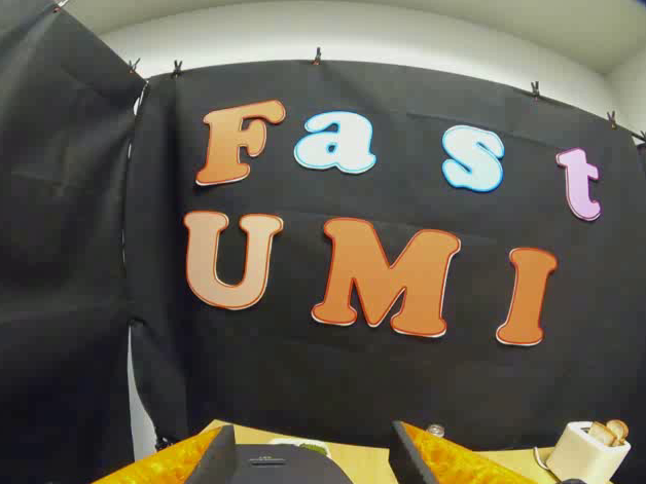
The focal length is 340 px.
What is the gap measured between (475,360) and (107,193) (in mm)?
1254

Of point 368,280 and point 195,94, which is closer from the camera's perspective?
point 368,280

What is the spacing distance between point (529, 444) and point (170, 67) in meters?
2.027

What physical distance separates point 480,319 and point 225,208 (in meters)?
0.810

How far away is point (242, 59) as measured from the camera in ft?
3.417

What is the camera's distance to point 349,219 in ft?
2.892

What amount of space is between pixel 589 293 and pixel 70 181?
1.578 meters

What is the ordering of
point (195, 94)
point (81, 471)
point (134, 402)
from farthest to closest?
point (195, 94) > point (134, 402) > point (81, 471)

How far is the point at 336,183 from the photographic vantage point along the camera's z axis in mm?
910

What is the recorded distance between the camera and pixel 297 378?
2.771 feet

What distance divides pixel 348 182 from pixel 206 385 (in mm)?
852

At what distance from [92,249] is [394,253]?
2.878 feet

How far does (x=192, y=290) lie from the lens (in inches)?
37.23

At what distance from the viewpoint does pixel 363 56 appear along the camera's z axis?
99.2cm

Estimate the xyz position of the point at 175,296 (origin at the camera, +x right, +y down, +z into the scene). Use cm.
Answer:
(-48.8, 19.3, 99.4)

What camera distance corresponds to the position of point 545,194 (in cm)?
82.6

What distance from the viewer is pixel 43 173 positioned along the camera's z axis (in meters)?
0.623

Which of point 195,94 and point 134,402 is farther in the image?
point 195,94

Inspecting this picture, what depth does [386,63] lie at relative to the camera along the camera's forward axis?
968mm

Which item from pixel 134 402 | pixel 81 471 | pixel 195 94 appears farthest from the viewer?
pixel 195 94

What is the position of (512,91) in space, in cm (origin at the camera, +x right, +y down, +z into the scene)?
(65.3, -62.3, 89.6)

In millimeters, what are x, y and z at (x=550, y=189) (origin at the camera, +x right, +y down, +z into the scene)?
(694, -213, 826)
